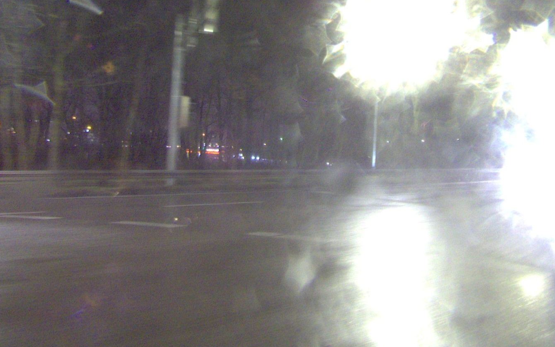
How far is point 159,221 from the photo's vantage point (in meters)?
7.91

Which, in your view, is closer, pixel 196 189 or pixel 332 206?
pixel 332 206

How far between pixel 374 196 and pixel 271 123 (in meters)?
14.5

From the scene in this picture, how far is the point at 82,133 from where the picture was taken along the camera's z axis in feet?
85.1

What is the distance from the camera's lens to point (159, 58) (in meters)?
18.4

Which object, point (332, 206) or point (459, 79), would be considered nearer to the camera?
point (332, 206)

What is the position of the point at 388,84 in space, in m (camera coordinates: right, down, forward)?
(8.57, -6.59, 31.79)

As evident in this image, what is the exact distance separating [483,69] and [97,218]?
26.0 metres

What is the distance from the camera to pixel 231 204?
11.0 m

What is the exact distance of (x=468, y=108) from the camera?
110 feet

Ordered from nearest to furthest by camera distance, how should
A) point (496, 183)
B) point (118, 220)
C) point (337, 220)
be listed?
point (496, 183) → point (118, 220) → point (337, 220)

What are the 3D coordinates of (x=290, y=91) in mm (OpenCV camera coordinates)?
(664, -4204, 21782)

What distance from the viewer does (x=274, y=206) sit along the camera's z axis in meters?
10.6

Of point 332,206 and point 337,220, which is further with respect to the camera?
point 332,206

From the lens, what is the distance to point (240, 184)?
16228 millimetres

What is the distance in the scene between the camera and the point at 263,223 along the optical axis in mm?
8154

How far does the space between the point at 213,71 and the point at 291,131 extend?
5491 millimetres

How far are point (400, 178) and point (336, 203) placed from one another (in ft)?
37.8

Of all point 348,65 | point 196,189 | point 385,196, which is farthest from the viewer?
point 348,65

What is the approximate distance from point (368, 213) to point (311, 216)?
151 cm

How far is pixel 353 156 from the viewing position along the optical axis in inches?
1027

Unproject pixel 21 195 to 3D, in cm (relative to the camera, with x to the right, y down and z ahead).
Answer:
(-783, 66, 1210)

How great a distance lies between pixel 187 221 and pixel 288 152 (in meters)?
14.7
